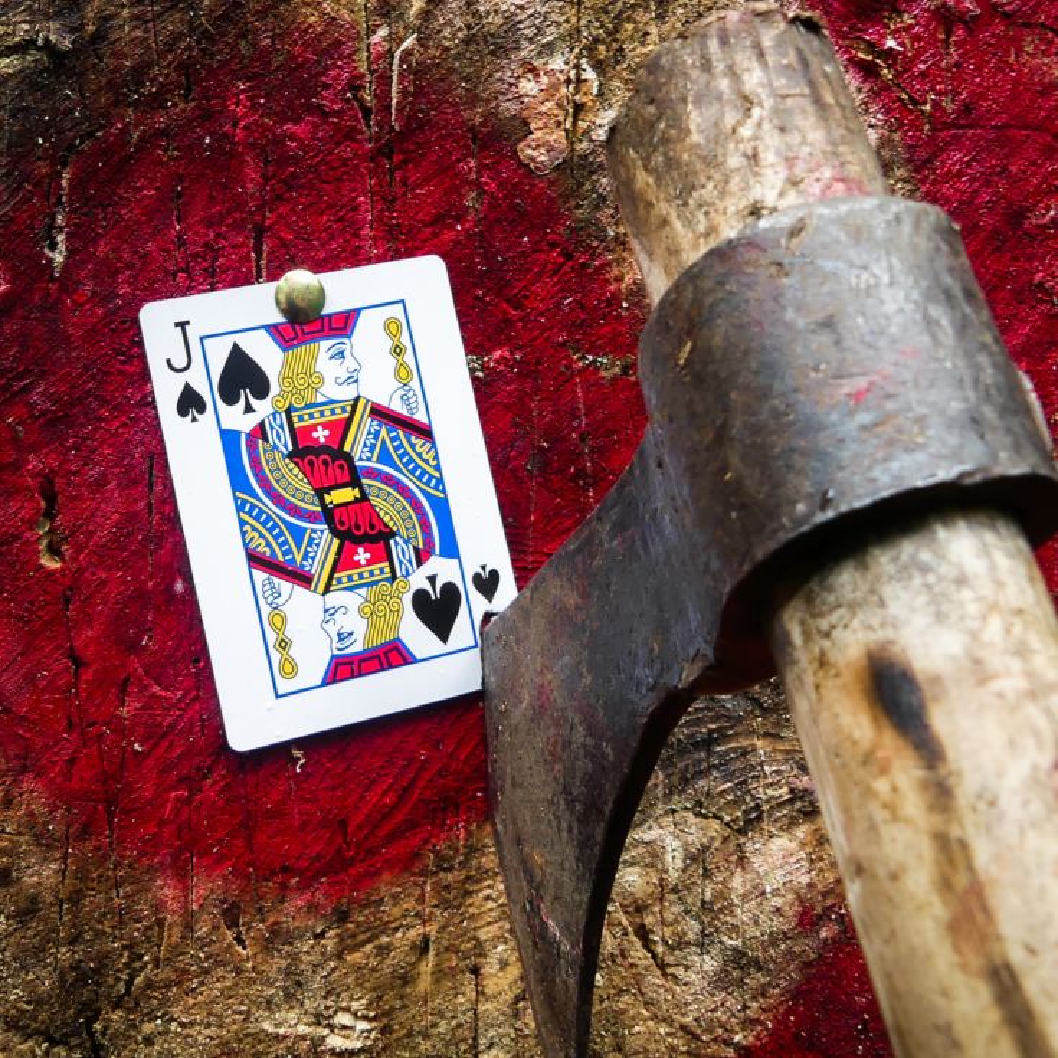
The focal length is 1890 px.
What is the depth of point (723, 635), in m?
0.28
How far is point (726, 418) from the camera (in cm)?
27.3
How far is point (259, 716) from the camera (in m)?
0.36
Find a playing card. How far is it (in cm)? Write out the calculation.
Location: (330, 495)
Opposite edges: (321, 275), (356, 720)
Size in the image = sqrt((356 - 321)**2 + (720 - 275)**2) = 446 px
Actual size ~ 8.8 cm
Distance = focal length * actual size / size in the image = 1890 * 8.8 / 446 = 37.3 cm
